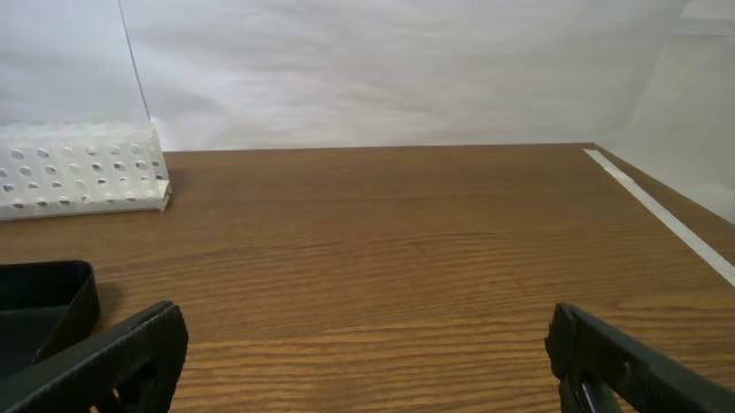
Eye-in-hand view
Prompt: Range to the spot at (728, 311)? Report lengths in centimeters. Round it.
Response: 35 centimeters

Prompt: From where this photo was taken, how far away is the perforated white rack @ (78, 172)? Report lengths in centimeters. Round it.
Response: 41 centimeters

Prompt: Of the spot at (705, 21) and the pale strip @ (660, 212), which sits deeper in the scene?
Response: the spot at (705, 21)

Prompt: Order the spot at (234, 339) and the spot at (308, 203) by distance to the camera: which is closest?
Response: the spot at (234, 339)

